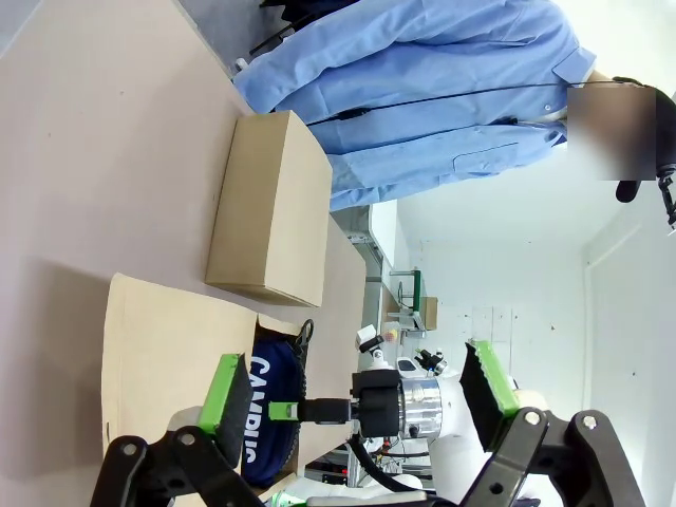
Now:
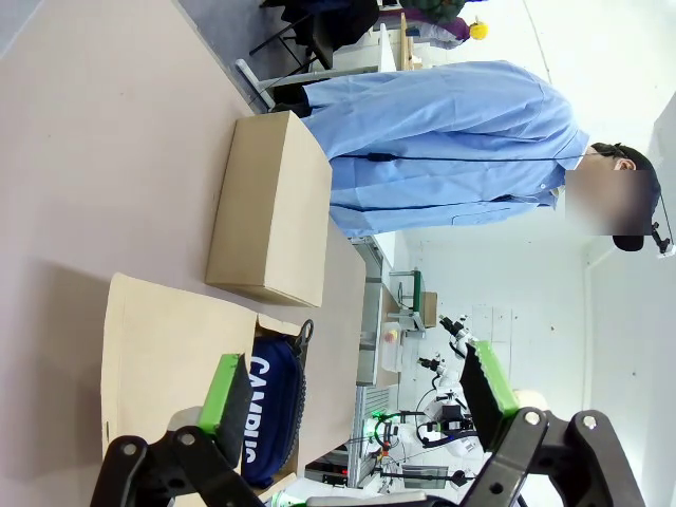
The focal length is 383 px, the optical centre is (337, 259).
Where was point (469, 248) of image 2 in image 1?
[469, 248]
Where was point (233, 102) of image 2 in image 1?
[234, 102]
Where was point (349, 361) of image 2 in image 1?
[348, 361]
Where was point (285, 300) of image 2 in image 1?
[286, 300]
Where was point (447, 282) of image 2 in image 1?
[446, 282]
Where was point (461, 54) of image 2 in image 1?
hidden
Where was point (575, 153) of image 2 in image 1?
moved
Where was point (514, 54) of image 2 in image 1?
hidden
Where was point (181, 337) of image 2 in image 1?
[181, 337]
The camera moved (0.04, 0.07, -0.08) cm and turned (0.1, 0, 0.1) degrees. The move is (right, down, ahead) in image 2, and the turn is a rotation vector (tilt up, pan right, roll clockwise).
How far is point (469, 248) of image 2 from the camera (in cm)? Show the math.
In image 1: (469, 248)
Lens distortion: small
Without the rotation = (469, 248) rotated by (-0.1, 0, -0.1) degrees = (469, 248)
Parallax in x = 469 - 469 = 0 px, too small to triangulate
Estimated depth ≈ 409.6 cm
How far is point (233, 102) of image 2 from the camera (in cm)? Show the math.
In image 1: (234, 102)
Lens distortion: too large to triangulate
Estimated depth ≈ 50.8 cm
